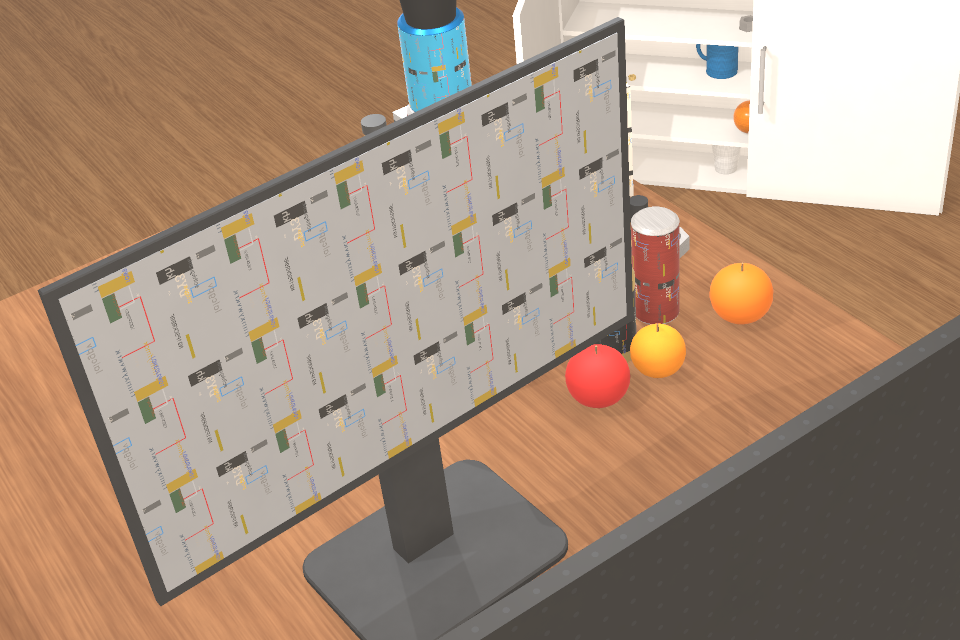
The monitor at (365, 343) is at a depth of four feet.
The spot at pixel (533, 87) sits four feet from the camera.
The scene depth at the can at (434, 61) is five feet.
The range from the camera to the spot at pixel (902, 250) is ten feet.
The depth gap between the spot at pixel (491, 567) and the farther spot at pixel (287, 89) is nine feet.
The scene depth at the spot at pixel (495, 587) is four feet.
